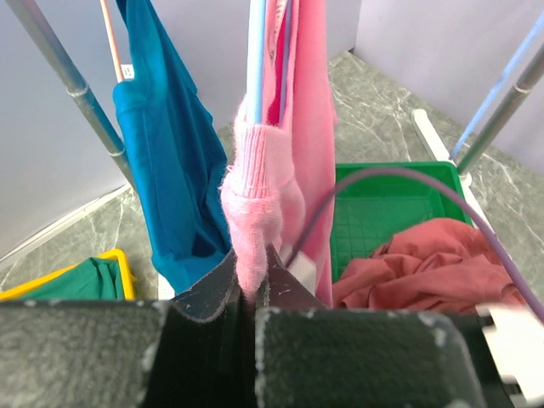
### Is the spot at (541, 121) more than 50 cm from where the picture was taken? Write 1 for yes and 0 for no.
1

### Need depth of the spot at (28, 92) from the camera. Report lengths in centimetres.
50.0

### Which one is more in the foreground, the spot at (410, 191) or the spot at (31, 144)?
spot at (31, 144)

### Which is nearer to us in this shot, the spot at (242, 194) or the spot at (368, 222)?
spot at (242, 194)

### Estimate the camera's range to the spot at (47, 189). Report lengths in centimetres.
63.2

